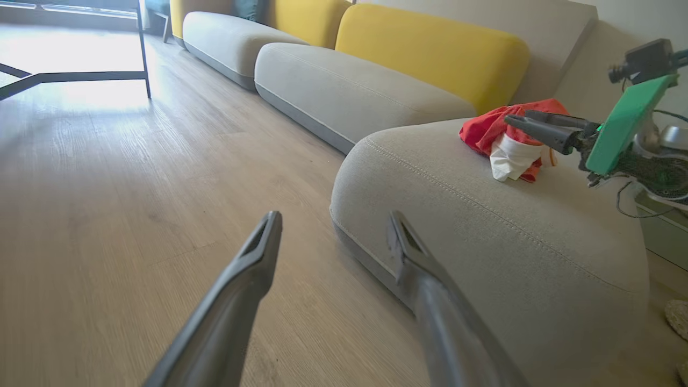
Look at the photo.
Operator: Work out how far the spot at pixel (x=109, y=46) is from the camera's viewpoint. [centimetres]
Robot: It's about 182.3 centimetres away.
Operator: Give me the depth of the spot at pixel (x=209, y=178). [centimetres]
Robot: 85.5 centimetres.
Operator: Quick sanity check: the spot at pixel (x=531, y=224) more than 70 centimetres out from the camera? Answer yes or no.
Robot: no
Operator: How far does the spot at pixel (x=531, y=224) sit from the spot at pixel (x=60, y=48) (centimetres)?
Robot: Around 256.3 centimetres.
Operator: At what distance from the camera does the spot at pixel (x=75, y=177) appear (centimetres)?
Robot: About 72.7 centimetres from the camera.
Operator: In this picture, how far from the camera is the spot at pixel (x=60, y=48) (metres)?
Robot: Maybe 1.580 metres.
